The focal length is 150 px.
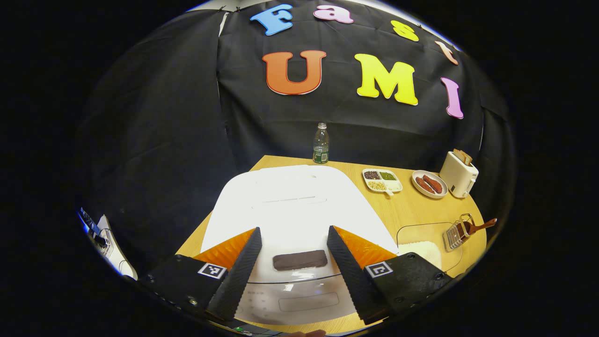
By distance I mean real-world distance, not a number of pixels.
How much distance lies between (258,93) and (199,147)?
416 mm

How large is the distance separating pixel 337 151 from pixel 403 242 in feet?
1.90

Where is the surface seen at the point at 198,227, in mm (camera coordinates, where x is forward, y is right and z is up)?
(330, -292, -185)

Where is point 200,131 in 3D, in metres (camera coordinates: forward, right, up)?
(0.579, -0.479, 0.218)

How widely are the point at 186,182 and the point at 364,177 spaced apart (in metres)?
0.83

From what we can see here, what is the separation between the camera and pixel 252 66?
52.7 cm

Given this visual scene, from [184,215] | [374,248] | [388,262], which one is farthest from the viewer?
[184,215]

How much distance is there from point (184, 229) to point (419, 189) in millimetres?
1192

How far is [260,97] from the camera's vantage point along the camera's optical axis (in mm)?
621

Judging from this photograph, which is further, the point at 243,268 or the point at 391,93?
the point at 391,93

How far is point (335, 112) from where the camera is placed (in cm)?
63.8

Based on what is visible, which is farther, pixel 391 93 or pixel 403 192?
pixel 391 93

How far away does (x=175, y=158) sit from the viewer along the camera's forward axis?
51.4 centimetres

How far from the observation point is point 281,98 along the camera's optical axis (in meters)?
0.62

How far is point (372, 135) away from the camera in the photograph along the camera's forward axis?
2.180 ft

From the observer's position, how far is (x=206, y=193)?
0.70 m

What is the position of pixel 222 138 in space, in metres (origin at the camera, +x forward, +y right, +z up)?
(0.687, -0.404, 0.195)

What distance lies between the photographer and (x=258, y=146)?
77.0 cm

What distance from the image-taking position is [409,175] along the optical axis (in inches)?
21.67

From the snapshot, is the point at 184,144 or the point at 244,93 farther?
the point at 244,93

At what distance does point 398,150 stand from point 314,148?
0.51 metres

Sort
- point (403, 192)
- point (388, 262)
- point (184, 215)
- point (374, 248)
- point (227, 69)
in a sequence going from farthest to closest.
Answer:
1. point (184, 215)
2. point (227, 69)
3. point (403, 192)
4. point (374, 248)
5. point (388, 262)

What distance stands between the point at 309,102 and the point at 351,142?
30.9 centimetres
